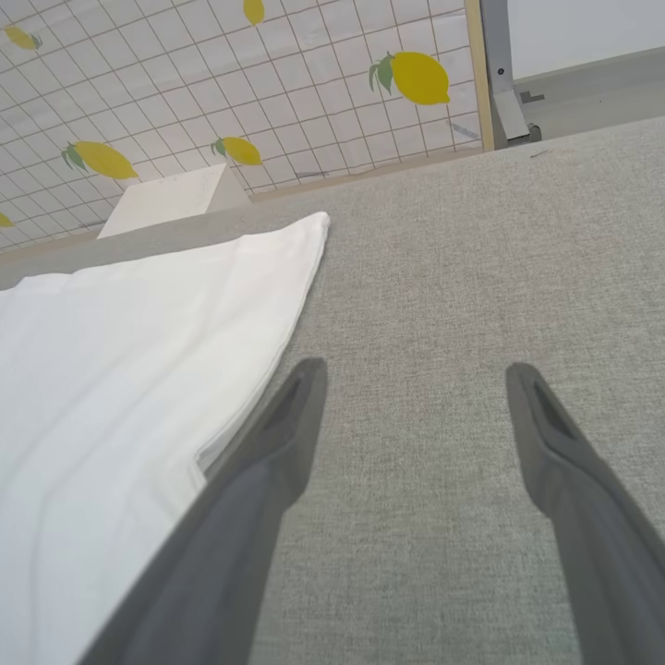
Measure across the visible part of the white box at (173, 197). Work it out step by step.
True span ≈ 23.9 cm
Edges: (113, 211), (240, 182)
Apparent span = √((240 - 113)² + (211 - 182)²) = 130 px
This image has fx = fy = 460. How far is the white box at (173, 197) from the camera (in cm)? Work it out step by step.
Distance from the camera = focal length · true span / apparent span = 460 · 23.9 / 130 = 84.6 cm
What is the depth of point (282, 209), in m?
0.322
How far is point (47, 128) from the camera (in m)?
0.780
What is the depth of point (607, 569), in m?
0.064
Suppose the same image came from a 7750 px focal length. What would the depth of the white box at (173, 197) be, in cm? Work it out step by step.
Distance from the camera = focal length · true span / apparent span = 7750 · 23.9 / 130 = 1424.8 cm
